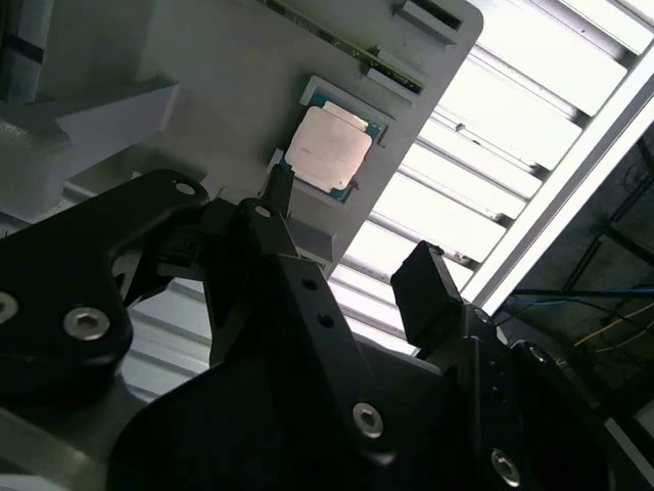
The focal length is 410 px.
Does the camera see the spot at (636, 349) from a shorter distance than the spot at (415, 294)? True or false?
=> False.
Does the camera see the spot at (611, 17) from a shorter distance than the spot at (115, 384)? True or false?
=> False.
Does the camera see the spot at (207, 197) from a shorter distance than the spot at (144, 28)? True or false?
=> True.
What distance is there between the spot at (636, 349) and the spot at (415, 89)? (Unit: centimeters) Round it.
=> 164 cm.
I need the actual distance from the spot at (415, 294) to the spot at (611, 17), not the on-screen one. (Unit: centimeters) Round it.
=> 22 cm.
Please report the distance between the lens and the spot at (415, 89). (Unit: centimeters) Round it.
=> 22 cm.
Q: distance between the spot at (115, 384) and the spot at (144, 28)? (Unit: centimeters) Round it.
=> 23 cm.
